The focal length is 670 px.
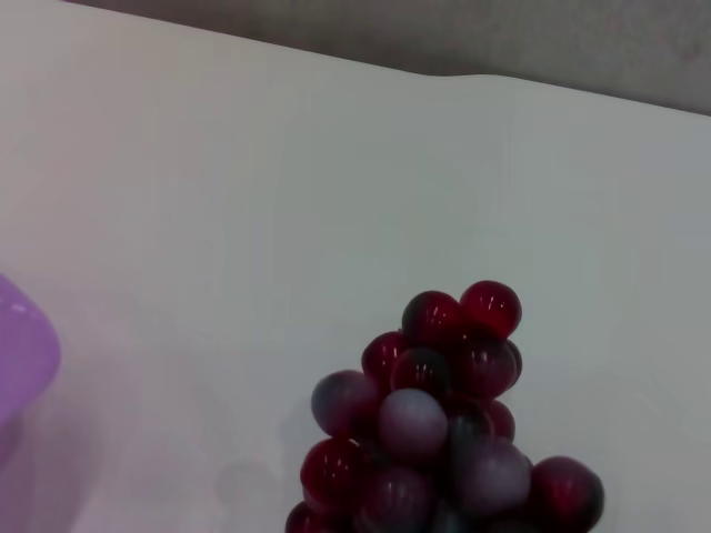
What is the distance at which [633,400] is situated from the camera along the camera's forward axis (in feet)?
0.90

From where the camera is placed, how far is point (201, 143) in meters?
0.39

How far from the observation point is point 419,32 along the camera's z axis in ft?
1.62

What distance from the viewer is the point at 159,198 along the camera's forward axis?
0.34 meters

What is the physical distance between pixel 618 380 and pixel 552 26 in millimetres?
282

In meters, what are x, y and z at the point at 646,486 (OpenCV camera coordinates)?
(0.102, 0.079, 0.245)

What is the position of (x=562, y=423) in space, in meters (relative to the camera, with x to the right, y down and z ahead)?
(0.077, 0.060, 0.262)

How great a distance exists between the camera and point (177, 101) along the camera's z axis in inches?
16.59

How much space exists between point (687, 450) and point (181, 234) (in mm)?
236

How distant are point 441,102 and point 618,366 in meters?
0.23

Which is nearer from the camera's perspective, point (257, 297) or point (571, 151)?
point (257, 297)

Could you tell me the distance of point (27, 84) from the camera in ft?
1.38

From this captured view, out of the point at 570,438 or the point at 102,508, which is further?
the point at 570,438

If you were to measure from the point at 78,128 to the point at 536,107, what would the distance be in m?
0.29

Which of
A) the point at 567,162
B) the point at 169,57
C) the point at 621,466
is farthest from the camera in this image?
the point at 169,57

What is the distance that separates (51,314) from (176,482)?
0.315 feet

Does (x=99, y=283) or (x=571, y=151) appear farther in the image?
(x=571, y=151)

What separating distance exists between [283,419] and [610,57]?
0.36 m

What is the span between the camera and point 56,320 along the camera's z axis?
0.28m

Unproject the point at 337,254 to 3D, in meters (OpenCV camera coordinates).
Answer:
(-0.012, -0.006, 0.322)

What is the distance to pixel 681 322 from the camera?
31.0 cm

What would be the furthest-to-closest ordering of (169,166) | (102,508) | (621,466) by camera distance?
(169,166)
(621,466)
(102,508)

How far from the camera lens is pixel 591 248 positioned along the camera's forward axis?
346 mm
